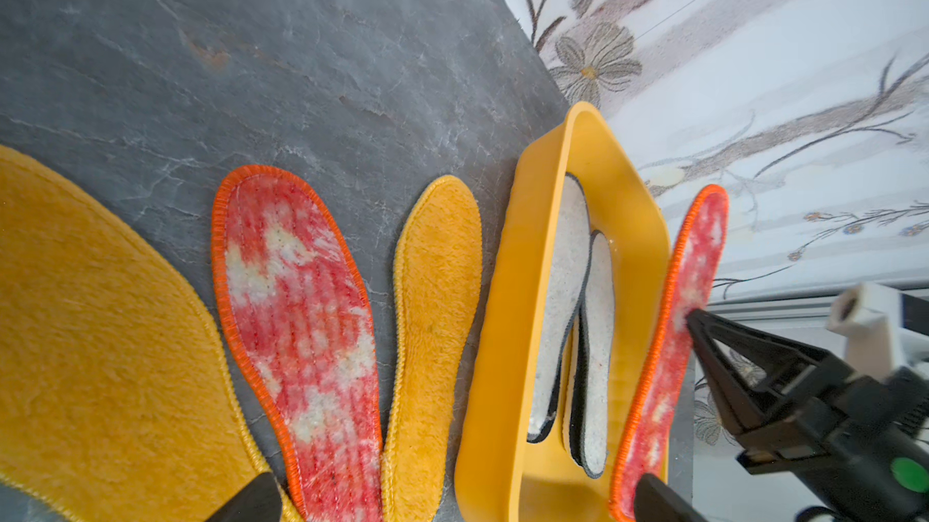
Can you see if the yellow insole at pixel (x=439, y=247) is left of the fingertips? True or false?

true

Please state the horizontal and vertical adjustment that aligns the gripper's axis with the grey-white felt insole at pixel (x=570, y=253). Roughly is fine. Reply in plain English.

Move the gripper 11cm to the right and 3cm down.

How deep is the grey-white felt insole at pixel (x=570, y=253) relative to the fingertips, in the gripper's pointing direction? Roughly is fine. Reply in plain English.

26cm forward.

